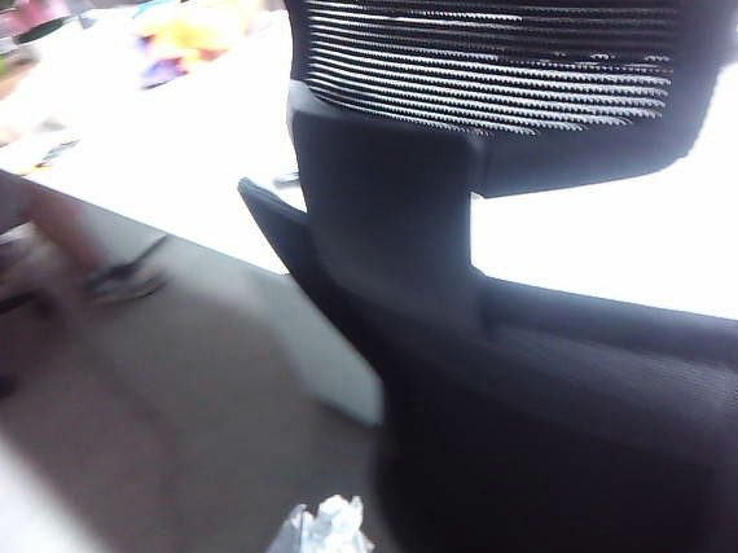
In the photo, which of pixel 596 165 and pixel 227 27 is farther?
pixel 227 27

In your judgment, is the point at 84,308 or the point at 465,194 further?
the point at 84,308

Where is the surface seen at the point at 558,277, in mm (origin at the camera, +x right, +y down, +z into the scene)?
(207, 1, 643)

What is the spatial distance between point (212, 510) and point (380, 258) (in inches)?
49.31

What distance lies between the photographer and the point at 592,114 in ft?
0.94

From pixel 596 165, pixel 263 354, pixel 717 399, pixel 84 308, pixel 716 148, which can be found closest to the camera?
pixel 596 165

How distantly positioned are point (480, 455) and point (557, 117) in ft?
1.62

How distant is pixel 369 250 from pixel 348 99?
101 millimetres

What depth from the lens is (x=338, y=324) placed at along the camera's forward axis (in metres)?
0.68

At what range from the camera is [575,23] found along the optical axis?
28.1 centimetres

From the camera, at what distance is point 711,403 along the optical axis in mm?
346

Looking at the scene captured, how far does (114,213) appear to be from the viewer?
3.352 feet

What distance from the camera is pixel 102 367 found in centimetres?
190.7

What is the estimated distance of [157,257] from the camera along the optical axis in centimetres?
230.9

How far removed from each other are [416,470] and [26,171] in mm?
1022

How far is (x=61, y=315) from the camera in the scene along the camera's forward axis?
2.18 meters

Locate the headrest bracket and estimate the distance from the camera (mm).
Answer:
(389, 210), 336 mm

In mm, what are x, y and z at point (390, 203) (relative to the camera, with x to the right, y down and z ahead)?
(12, -41, 332)
